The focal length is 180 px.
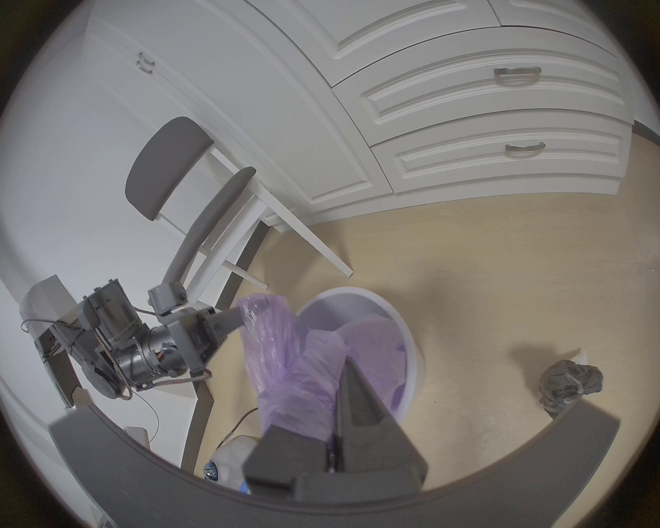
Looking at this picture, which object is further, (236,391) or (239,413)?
(236,391)

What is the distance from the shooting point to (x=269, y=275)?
0.94 metres

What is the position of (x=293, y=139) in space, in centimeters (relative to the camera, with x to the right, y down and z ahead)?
(-11.5, -39.1, 48.1)

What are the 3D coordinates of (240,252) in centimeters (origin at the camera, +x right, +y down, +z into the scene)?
(-61.1, -8.4, 113.5)

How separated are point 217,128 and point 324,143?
0.42 meters

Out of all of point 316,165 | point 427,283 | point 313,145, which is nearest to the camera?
point 427,283

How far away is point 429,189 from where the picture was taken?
19.25 inches

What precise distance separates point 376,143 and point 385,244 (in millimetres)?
310

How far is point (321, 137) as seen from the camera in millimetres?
451

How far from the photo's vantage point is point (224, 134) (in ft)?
1.66

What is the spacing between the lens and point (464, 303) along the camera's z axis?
344 mm

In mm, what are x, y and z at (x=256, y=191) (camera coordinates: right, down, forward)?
(-158, -157, 351)

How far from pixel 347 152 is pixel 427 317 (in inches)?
19.72

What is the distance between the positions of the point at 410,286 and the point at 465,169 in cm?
35.7

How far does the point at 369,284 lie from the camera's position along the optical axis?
0.54 m

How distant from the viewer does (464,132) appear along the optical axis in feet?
0.96

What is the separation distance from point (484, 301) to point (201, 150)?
95.6 centimetres

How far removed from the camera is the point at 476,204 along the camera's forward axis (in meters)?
0.43

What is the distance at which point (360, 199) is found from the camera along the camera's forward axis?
63.2 centimetres

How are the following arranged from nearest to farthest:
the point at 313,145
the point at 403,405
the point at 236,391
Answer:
the point at 403,405 → the point at 313,145 → the point at 236,391

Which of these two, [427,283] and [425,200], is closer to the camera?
[427,283]

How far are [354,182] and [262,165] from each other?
0.37 m

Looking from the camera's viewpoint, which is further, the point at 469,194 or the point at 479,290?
the point at 469,194
